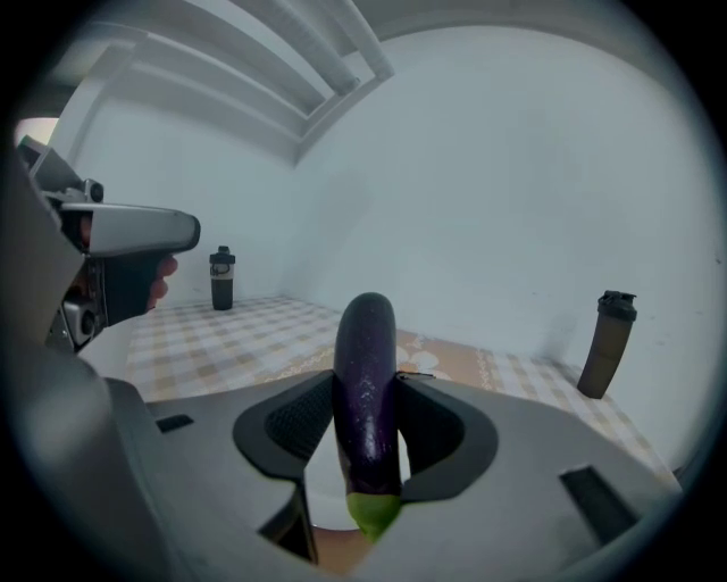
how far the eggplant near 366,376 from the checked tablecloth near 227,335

16.7in

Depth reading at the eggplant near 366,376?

3.9in

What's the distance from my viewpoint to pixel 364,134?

21.6in

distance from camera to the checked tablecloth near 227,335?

13.6in

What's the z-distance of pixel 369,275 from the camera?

23.4in

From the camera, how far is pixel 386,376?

4.0in

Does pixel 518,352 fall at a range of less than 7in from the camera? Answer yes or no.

no

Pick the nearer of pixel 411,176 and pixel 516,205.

pixel 516,205

